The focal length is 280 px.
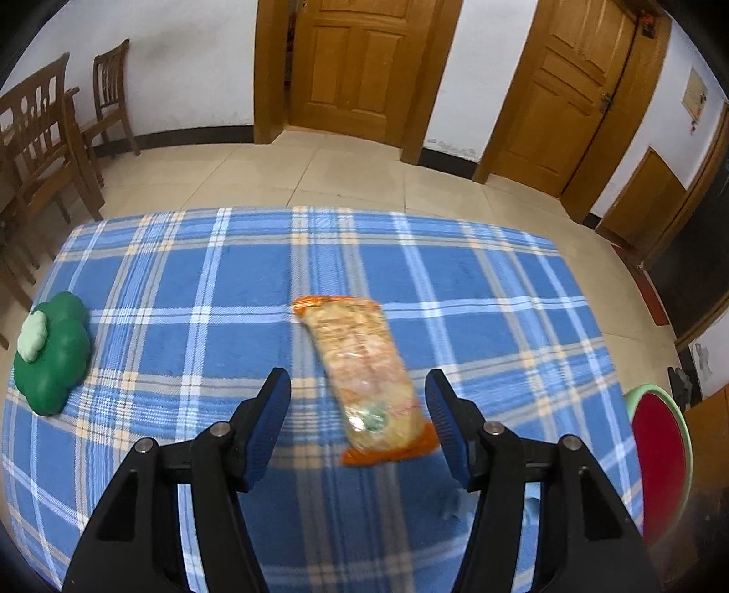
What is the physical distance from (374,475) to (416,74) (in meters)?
1.741

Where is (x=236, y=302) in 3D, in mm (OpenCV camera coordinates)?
(-80, 0, 169)

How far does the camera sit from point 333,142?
1.531 metres

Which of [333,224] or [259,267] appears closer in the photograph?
[259,267]

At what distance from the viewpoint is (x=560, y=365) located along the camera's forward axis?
17.4 centimetres

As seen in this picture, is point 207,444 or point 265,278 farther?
point 265,278

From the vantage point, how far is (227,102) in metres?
1.202

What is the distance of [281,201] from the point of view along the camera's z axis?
3.694ft

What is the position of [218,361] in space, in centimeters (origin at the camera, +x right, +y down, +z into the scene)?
(-8.2, 3.5, 14.4)

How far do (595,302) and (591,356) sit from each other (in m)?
1.380

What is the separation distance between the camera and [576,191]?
1519 millimetres

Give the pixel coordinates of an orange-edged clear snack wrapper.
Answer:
(369, 379)

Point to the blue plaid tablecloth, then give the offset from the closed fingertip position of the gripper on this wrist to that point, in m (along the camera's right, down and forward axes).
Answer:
(205,283), offset (-0.108, -0.048, 0.042)

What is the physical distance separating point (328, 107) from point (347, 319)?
1.827 m

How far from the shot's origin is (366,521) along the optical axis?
10.7cm

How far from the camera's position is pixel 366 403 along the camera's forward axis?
12.3cm

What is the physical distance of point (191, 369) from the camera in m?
0.138

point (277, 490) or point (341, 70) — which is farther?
point (341, 70)

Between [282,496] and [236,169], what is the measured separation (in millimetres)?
1518
